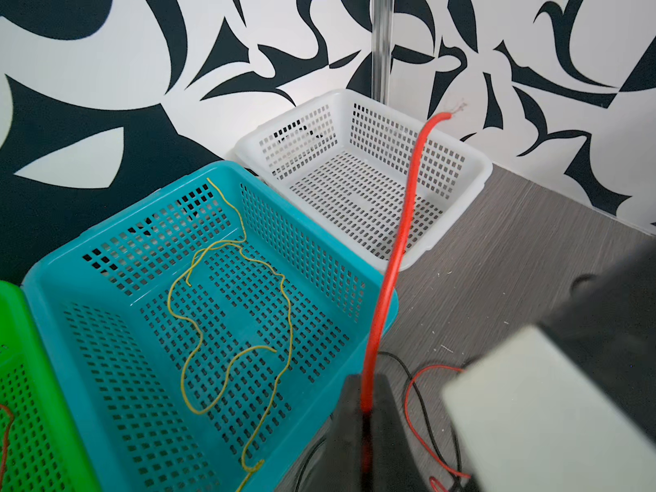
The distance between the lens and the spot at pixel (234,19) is 42.5 cm.
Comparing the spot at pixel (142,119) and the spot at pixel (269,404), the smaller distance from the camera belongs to the spot at pixel (269,404).
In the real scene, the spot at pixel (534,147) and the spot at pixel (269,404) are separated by 63.8 cm, point to point.
